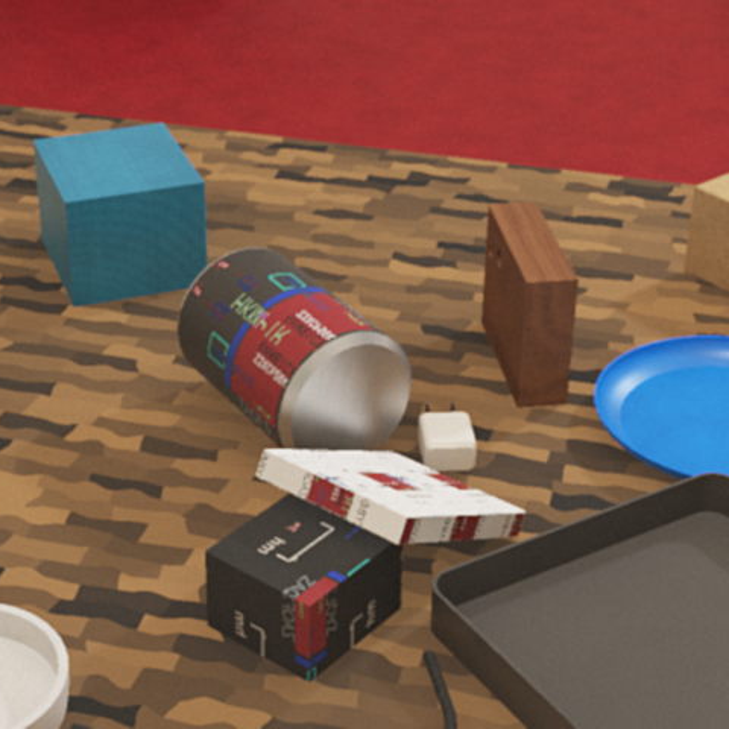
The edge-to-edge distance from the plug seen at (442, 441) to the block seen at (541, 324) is 4 cm.
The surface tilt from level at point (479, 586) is 89°.
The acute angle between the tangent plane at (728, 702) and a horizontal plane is 0°.
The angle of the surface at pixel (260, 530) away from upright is 90°.
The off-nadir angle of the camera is 59°.
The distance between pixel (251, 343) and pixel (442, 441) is 10 cm.
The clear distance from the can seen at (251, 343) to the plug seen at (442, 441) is 1 cm.
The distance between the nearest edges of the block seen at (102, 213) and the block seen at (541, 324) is 16 cm.
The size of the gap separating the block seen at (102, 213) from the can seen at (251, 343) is 9 cm.
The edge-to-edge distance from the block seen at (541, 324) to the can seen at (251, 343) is 7 cm.
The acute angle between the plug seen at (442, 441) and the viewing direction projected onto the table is 5°.
